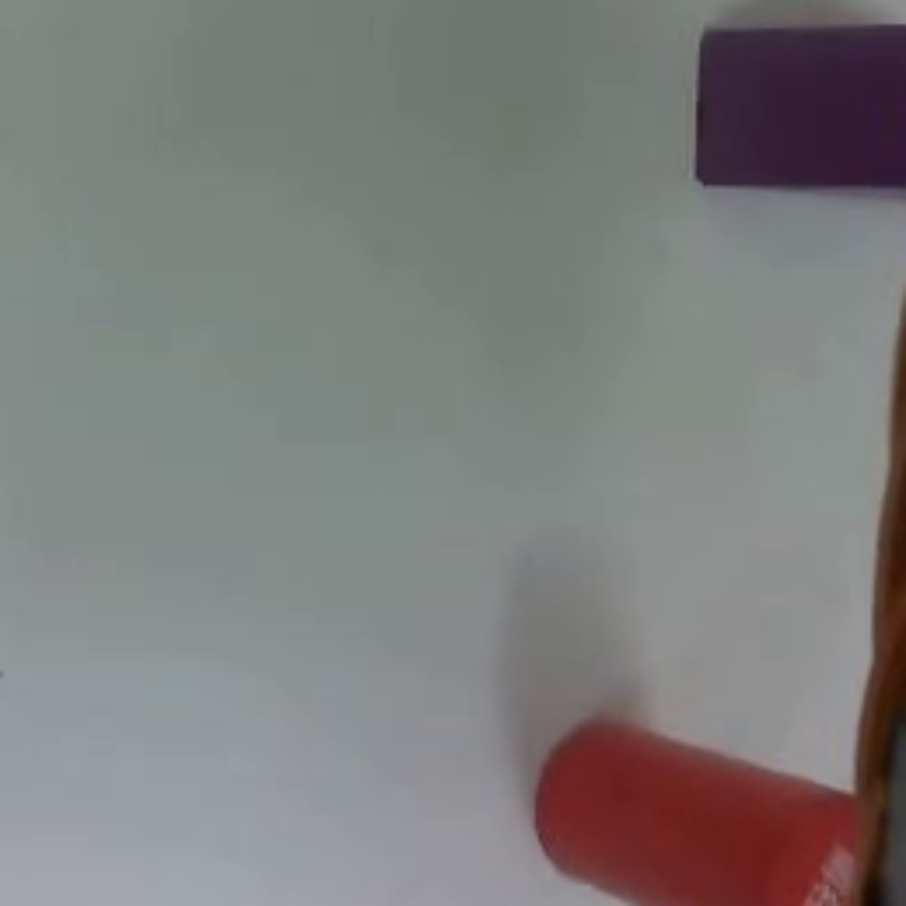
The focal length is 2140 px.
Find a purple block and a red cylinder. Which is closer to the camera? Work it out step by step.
Purple block: pixel (802, 106), depth ≈ 40.0 cm
Red cylinder: pixel (739, 851), depth ≈ 33.8 cm
Depths: 33.8 < 40.0
Answer: red cylinder
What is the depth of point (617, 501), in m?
0.392
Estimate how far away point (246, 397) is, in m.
0.359
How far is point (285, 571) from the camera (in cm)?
36.1
